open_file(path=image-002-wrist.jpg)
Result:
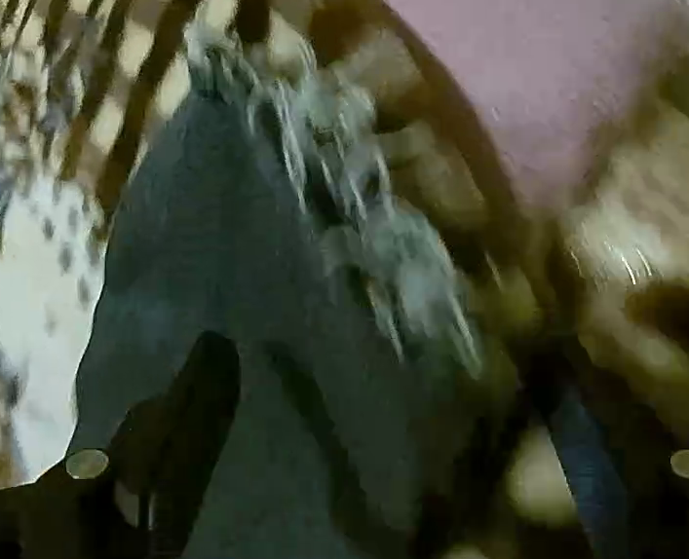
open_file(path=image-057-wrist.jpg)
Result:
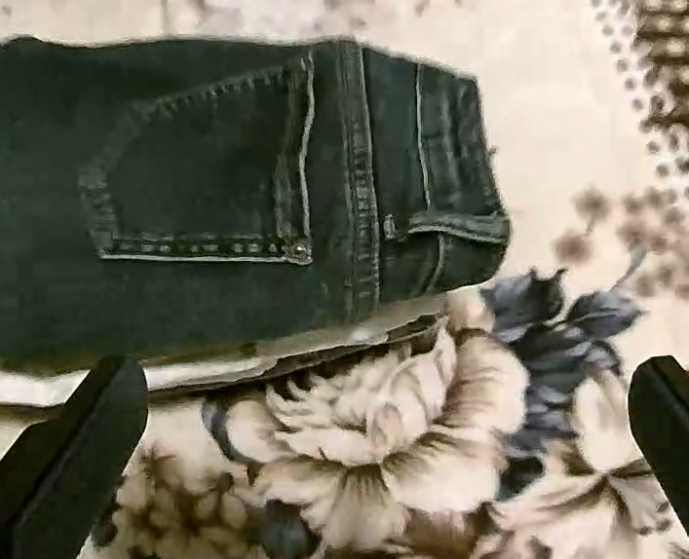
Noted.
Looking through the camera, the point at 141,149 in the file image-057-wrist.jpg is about 285 millimeters away.
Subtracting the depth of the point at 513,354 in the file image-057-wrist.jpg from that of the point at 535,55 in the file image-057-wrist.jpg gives 66 millimeters.
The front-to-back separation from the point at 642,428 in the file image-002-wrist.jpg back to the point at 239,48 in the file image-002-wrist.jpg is 72 millimeters.
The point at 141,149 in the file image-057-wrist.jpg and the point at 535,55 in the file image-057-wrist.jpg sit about 322 millimeters from each other.
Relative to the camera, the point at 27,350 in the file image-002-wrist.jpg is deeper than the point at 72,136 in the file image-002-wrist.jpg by 40 millimeters.
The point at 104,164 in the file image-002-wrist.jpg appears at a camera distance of 206 millimeters.
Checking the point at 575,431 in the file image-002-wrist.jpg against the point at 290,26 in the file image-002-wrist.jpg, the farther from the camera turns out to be the point at 290,26 in the file image-002-wrist.jpg.
